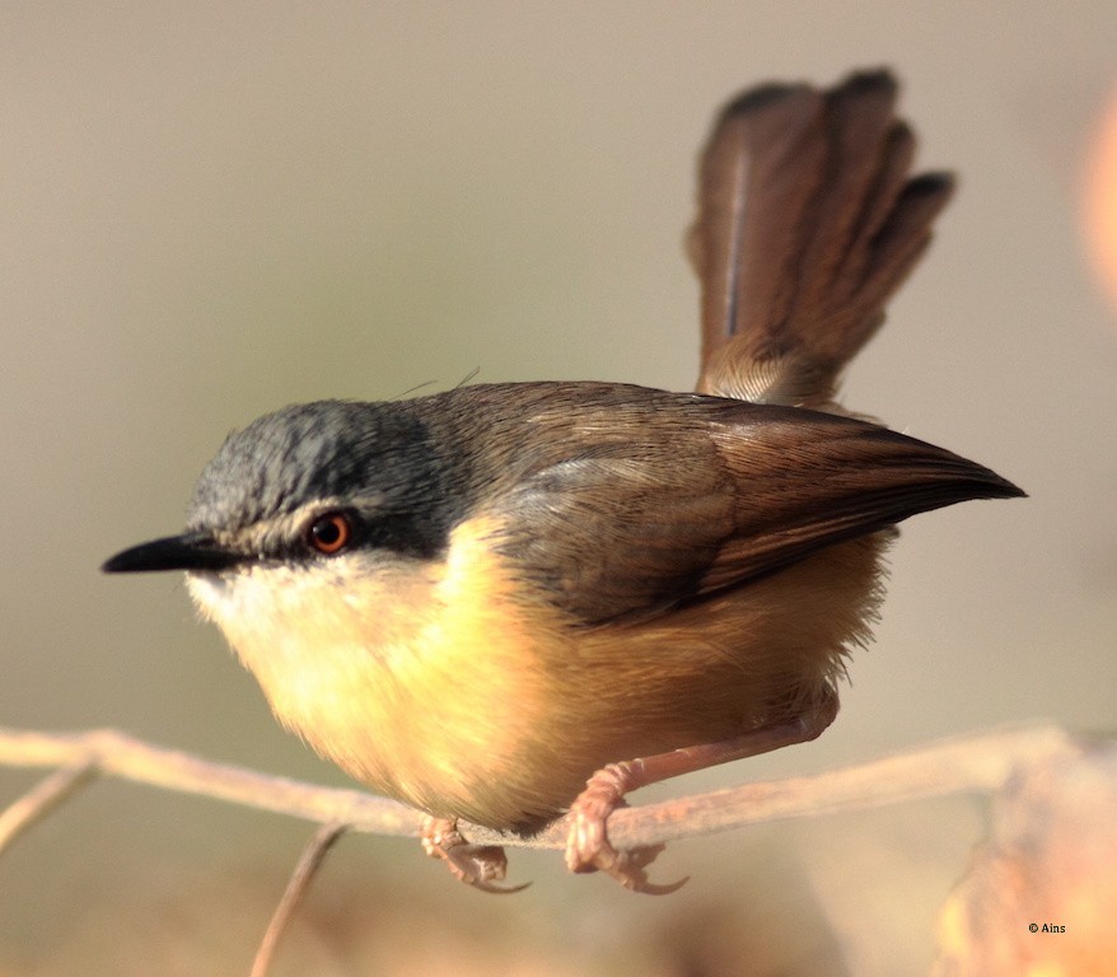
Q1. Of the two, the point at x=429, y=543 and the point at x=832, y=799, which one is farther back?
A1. The point at x=429, y=543

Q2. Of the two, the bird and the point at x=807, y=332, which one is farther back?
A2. The point at x=807, y=332

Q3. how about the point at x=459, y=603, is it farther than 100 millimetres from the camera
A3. Yes

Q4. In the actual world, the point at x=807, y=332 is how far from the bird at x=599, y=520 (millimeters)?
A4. 44 millimetres

